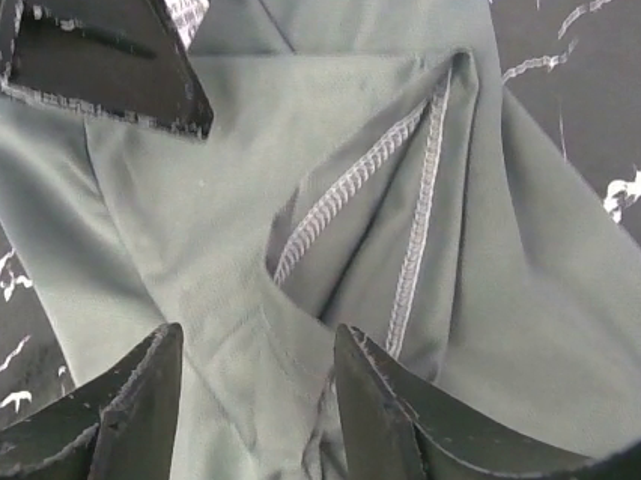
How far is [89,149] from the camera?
0.249 meters

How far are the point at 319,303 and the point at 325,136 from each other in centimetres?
6.6

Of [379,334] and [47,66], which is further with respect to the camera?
[379,334]

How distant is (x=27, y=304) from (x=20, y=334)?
14 mm

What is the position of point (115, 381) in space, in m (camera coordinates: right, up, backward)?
(-0.037, -0.025, -0.101)

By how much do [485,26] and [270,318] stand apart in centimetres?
13.0

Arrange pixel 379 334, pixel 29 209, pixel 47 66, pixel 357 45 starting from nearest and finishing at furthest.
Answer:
pixel 47 66 → pixel 379 334 → pixel 357 45 → pixel 29 209

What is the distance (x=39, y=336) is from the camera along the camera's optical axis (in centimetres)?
24.5

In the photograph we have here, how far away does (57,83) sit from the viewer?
6.70 inches

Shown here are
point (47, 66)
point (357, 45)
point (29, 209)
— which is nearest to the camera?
point (47, 66)

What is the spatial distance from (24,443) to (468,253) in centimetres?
17.1

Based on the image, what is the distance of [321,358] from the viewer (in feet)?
0.632

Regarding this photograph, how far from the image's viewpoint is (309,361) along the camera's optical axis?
0.194 m

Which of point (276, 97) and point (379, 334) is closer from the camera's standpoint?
point (379, 334)

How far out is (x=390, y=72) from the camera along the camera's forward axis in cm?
22.6

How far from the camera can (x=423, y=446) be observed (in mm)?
76

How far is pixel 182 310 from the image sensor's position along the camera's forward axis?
220 mm

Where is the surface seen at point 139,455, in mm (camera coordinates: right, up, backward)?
(-31, -37, -96)

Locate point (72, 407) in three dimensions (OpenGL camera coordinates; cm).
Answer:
(-3.9, -2.6, -8.8)

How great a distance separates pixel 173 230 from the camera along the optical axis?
0.767 feet

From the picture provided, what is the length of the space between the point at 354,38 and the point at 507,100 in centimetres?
6.3

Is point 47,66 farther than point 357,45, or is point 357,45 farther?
point 357,45

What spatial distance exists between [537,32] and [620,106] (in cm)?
3.9
